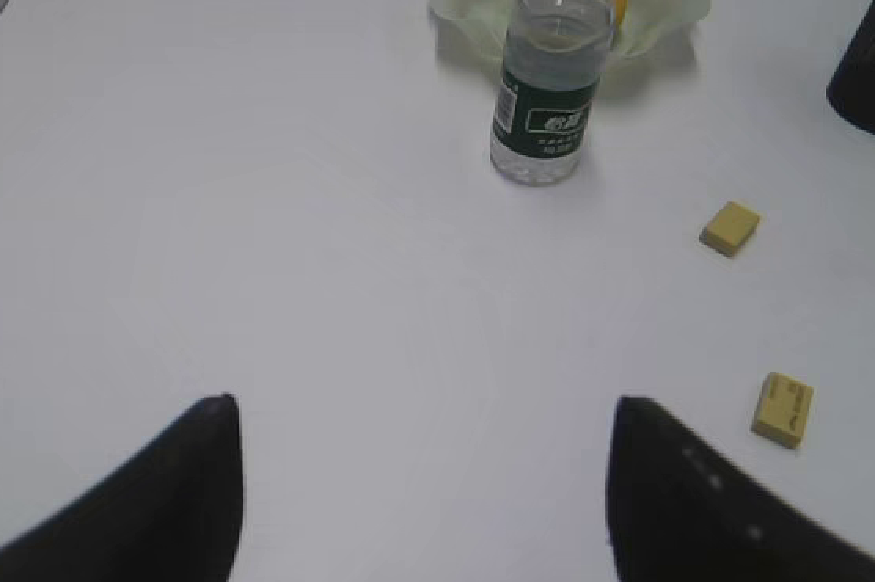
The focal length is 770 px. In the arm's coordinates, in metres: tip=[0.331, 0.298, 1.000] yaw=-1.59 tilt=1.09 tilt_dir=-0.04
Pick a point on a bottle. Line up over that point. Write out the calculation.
Bottle: pixel (547, 85)
Where the gripper would land: below the picture
Error right in the picture ≈ 0.084 m
Error up in the picture ≈ 0.306 m
Picture right, in the arm's axes = (cos(yaw), sin(yaw)) = (cos(-1.59), sin(-1.59)) = (-0.019, -1.000)
Picture up, in the arm's axes = (-sin(yaw), cos(yaw)) = (1.000, -0.019)
Move = error right · picture right + error up · picture up = 0.084 · (-0.019, -1.000) + 0.306 · (1.000, -0.019) = (0.304, -0.090) m
Goal = tip + move = (0.331, 0.298) + (0.304, -0.090) = (0.635, 0.208) m
Distance to move = √(0.304² + (-0.090)²) = 0.317 m
Lined up before the move (within 0.02 m)? 0.317 ≥ 0.02, so no
